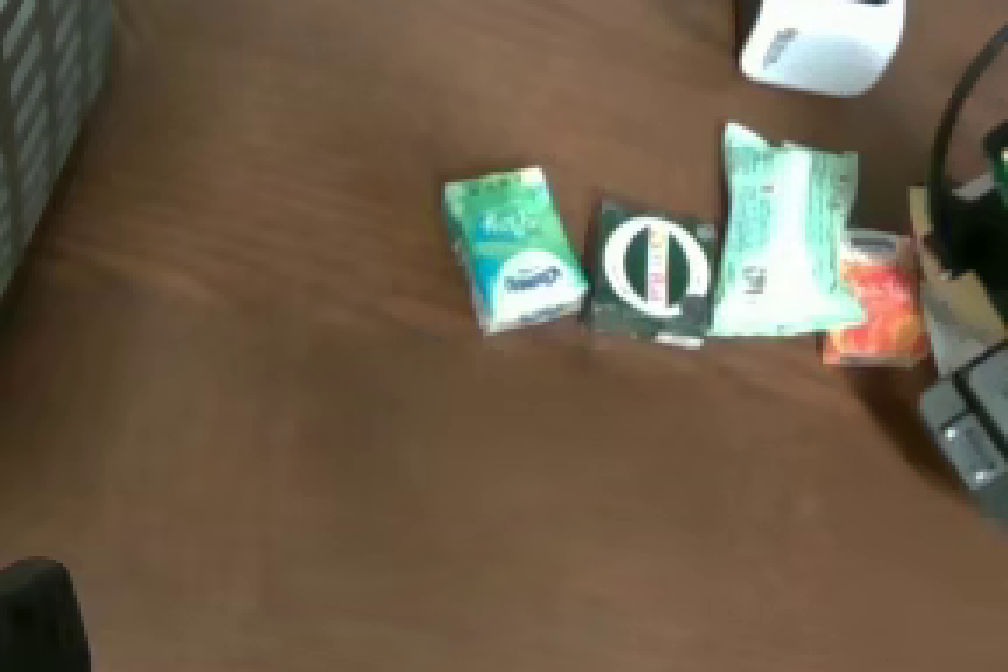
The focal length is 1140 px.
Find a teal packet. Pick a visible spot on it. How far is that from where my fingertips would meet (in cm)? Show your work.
Where the fingertips would meet: pixel (611, 628), depth ≈ 9.5 cm
Teal packet: pixel (502, 222), depth ≈ 55.7 cm
Ahead = object depth - fingertip depth = 55.7 - 9.5 = 46.2 cm
Right of the fingertips ≈ -5.8 cm
Down from the fingertips ≈ -3.6 cm
Straight-line distance = sqrt(ahead^2 + right^2 + down^2) = sqrt(46.2^2 + (-5.8)^2 + (-3.6)^2) = 46.7 cm
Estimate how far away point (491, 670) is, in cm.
48.6
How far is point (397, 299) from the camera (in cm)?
55.3
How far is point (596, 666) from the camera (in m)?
0.499
